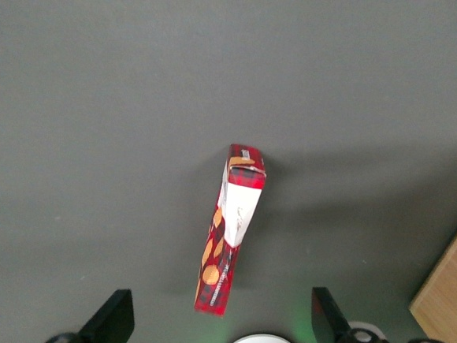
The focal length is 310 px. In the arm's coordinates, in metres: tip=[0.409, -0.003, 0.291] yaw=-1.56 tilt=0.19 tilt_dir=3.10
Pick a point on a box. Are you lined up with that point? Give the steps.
Box: at (228, 236)
Going straight down, the gripper lands at: (231, 186)
Offset right in the image ≈ -0.005 m
Offset up in the image ≈ -0.059 m
Image right, in the arm's axes = (cos(yaw), sin(yaw)) = (cos(-1.56), sin(-1.56)) = (0.011, -1.000)
Image up, in the arm's axes = (-sin(yaw), cos(yaw)) = (1.000, 0.011)
Move = offset right × image right + offset up × image up = -0.005 × (0.011, -1.000) + (-0.059) × (1.000, 0.011) = (-0.059, 0.004) m
Goal = tip + move = (0.409, -0.003) + (-0.059, 0.004) = (0.350, 0.001) m
Length of the move = √((-0.059)² + 0.004²) = 0.059 m
Lined up (within 0.02 m)? 0.059 ≥ 0.02, so no
